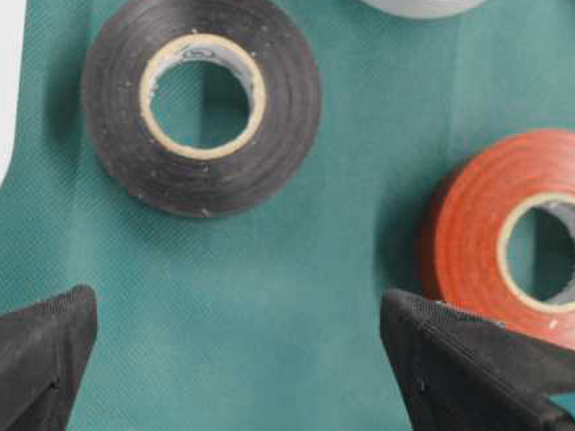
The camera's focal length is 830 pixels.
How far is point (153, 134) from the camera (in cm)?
24.1
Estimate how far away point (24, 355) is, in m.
0.12
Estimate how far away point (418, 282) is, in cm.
26.5
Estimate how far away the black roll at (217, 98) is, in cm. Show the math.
Real size: about 6.9 cm
Endpoints: (83, 98), (320, 98)
Size in pixels = 320 - 83 = 237 px
Distance = focal length * real size / size in pixels = 830 * 6.9 / 237 = 24.2 cm
